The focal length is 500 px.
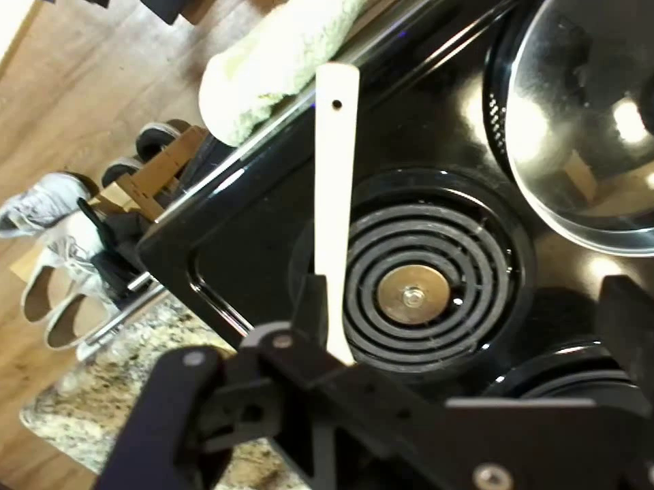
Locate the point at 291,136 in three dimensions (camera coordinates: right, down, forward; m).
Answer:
(-0.022, -0.071, 0.328)

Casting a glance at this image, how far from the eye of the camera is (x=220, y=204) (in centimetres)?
35.3

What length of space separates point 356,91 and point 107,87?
1093mm

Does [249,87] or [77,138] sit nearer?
[249,87]

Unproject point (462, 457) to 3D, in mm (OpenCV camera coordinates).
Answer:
(20, 31, 70)

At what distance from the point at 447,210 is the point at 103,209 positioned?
0.69m

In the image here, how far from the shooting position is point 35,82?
1.22 meters

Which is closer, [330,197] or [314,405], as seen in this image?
[314,405]

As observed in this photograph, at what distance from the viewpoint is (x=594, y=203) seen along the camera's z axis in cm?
33.1

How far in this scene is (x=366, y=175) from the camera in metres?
0.34

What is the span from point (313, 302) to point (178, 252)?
0.25m

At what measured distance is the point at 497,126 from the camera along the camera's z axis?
12.40 inches

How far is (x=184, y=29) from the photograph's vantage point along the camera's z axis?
1139mm

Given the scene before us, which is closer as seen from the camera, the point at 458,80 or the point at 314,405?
the point at 314,405

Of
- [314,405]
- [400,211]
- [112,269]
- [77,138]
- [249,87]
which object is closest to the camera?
[314,405]

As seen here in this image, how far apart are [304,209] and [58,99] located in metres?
1.12

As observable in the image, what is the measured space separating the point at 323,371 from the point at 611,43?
0.877 ft

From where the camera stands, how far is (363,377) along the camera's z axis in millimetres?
94

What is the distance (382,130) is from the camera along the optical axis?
324 mm

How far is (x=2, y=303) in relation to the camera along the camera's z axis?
1.52 meters

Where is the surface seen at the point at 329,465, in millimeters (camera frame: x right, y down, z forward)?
(1, 43, 99)

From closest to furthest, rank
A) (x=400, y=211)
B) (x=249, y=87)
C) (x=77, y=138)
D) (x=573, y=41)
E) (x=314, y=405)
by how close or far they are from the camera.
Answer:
(x=314, y=405) < (x=573, y=41) < (x=400, y=211) < (x=249, y=87) < (x=77, y=138)

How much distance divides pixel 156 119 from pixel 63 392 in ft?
2.81
